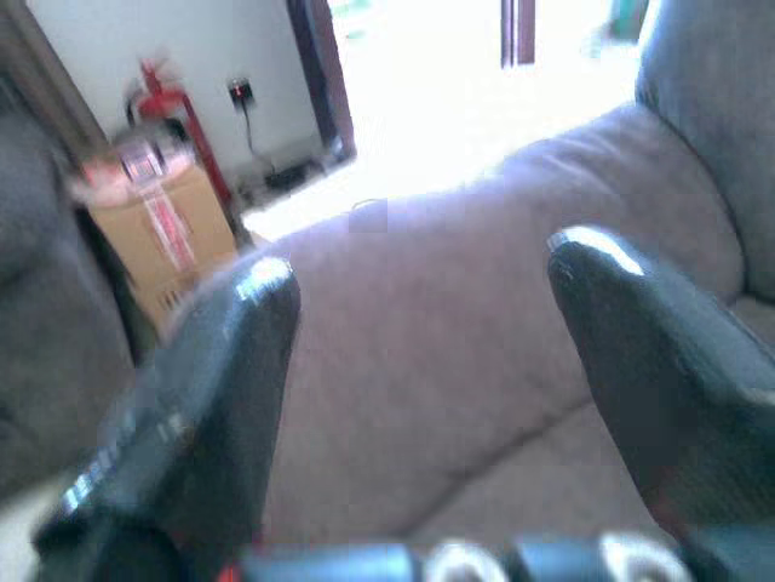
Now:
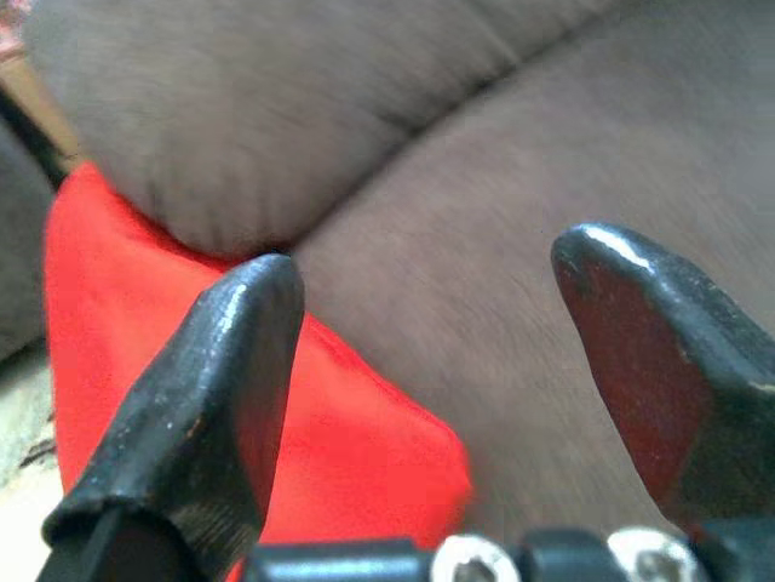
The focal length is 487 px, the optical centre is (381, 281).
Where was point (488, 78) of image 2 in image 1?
[529, 431]
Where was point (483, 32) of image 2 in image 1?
[530, 400]
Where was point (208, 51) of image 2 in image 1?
[317, 429]
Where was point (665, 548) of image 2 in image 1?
on the gripper
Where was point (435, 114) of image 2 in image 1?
[482, 463]
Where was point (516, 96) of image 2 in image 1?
[550, 461]
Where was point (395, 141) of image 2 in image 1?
[447, 486]
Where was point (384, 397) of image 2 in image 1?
out of view
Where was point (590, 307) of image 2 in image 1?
on the gripper
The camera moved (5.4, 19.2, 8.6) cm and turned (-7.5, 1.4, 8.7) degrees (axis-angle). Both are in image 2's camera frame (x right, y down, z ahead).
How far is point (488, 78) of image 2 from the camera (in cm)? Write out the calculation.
In image 1: (529, 431)
Lens distortion: small
Corrected for the turn = (529, 431) rotated by (7.5, -1.4, -8.7) degrees = (528, 341)
Disparity in y = 341 - 78 = 263 px
Pixels from centre = 341 - 281 = 60 px
Depth = (focal length × move down - pixels from centre × move ahead) / disparity = (487 × 19.2 - 60 × 8.6) / 263 = (9350.4 - 516) / 263 = 8834.4 / 263 = 33.6 cm
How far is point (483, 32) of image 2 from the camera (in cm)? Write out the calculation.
In image 1: (530, 400)
Lens distortion: small
Corrected for the turn = (530, 400) rotated by (7.5, -1.4, -8.7) degrees = (525, 312)
Disparity in y = 312 - 32 = 280 px
Pixels from centre = 312 - 281 = 31 px
Depth = (focal length × move down - pixels from centre × move ahead) / disparity = (487 × 19.2 - 31 × 8.6) / 280 = (9350.4 - 266.6) / 280 = 9083.8 / 280 = 32.4 cm
